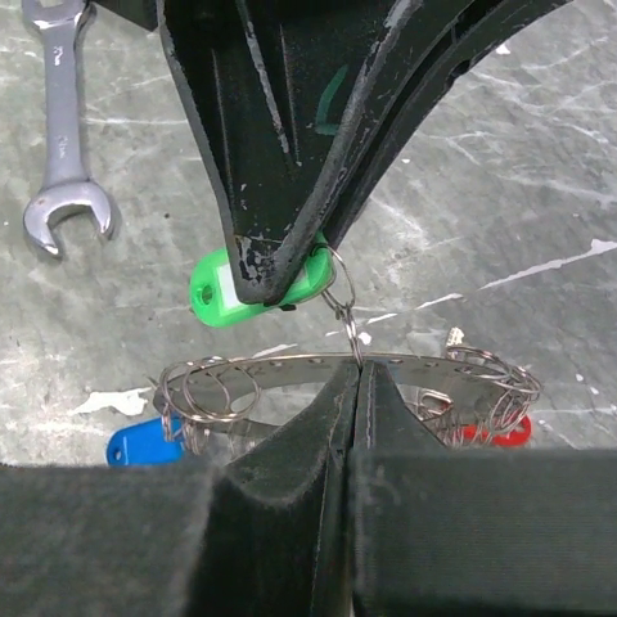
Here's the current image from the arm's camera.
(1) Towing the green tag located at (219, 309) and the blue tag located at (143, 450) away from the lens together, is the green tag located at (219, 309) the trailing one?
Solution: Yes.
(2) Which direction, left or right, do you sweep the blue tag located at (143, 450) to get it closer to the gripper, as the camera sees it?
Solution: Right.
